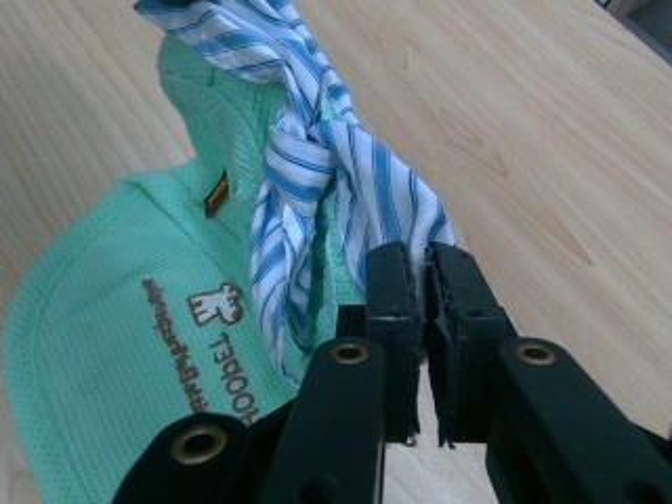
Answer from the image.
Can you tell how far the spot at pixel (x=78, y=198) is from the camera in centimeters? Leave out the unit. 24.3
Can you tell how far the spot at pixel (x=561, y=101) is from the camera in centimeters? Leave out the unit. 29.5
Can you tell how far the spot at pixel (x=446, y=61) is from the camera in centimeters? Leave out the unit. 30.2
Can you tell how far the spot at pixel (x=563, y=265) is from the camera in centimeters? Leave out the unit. 24.4
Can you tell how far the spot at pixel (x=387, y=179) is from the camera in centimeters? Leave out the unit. 9.4
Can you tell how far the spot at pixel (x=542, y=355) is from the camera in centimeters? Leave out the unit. 6.9
